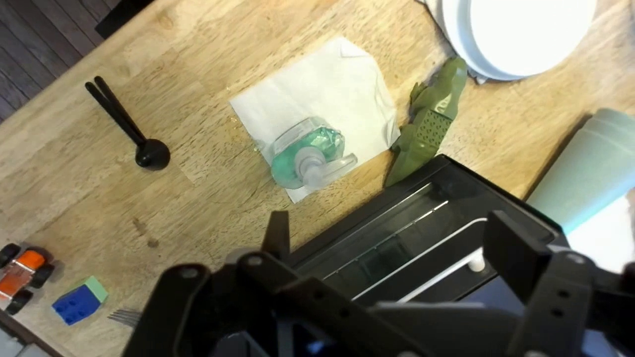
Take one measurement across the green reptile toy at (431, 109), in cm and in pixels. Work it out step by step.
True span ≈ 13.4 cm
Edges: (409, 174), (449, 60)
Span in pixels = √((449 − 409)² + (174 − 60)²) = 121 px
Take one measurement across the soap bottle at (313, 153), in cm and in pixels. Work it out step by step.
True span ≈ 7.4 cm
Edges: (274, 178), (342, 135)
Span in pixels = √((342 − 274)² + (178 − 135)²) = 80 px
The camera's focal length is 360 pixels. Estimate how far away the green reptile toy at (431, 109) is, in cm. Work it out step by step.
Depth = focal length × true span ÷ span in pixels = 360 × 13.4 ÷ 121 = 39.9 cm
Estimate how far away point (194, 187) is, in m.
0.434
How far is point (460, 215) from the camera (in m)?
0.362
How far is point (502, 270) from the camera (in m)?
0.145
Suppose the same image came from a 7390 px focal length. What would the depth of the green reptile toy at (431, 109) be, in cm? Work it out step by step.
Depth = focal length × true span ÷ span in pixels = 7390 × 13.4 ÷ 121 = 818.4 cm
